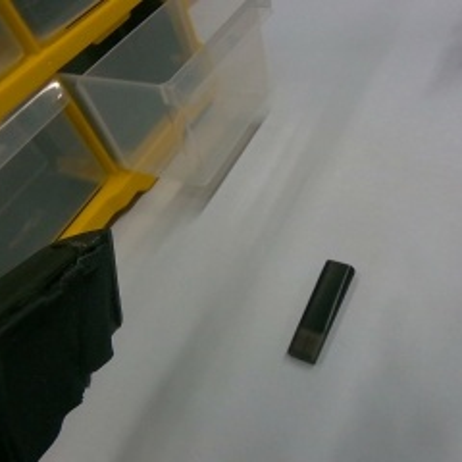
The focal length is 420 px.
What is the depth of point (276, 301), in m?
0.249
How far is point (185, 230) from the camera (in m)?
0.297
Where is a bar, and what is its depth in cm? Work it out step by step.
Location: (320, 310)
Opposite edges: (301, 358), (342, 262)
Size in pixels = sqrt((342 - 301)^2 + (358 - 262)^2) = 104 px
Real size: about 6.1 cm
Depth = focal length * real size / size in pixels = 420 * 6.1 / 104 = 24.6 cm
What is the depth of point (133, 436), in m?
0.213
